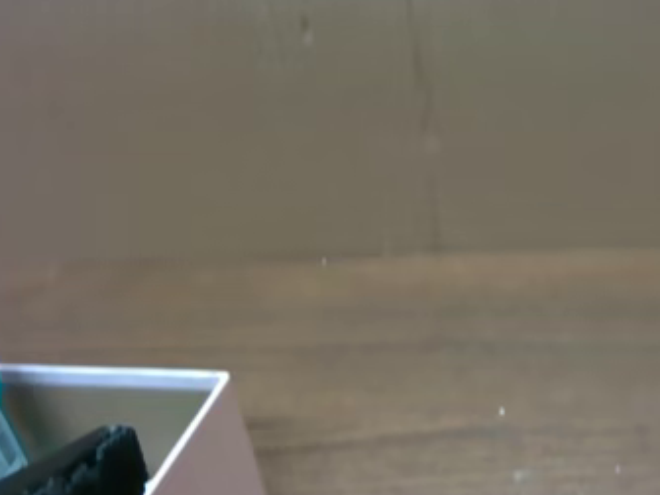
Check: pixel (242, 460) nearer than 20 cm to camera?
no

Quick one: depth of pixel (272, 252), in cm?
70.4 cm, roughly.

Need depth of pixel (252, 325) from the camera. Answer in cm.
Roughly 59.1 cm from the viewpoint.

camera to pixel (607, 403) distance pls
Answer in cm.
It's about 40.7 cm away.

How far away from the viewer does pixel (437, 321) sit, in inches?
21.1 in, roughly.

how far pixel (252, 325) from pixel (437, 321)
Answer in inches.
Around 6.6 in, point to point.

